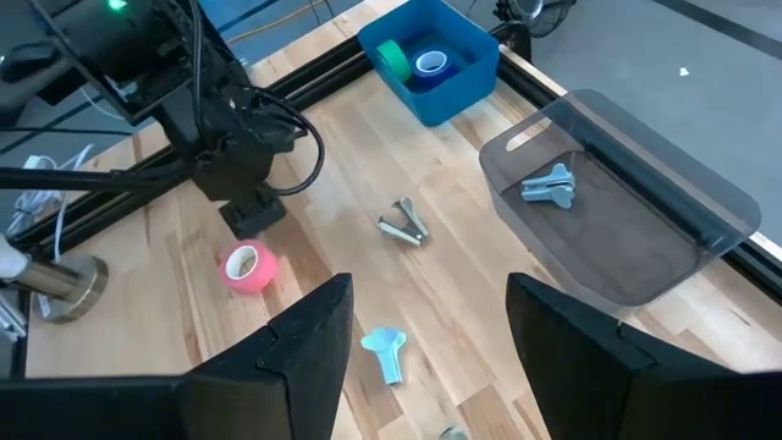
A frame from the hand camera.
left or right the tape roll seen at column 248, row 264 ... left
measured depth of the tape roll seen at column 248, row 264 ... 48.5 centimeters
